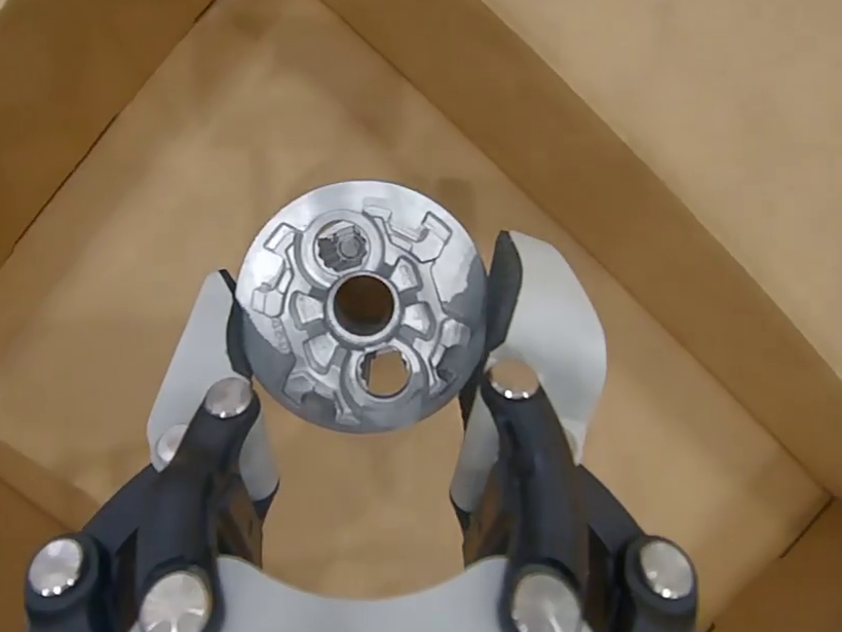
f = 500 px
Edge to edge, the round cast-metal disc at (364,318) spans 5 cm.
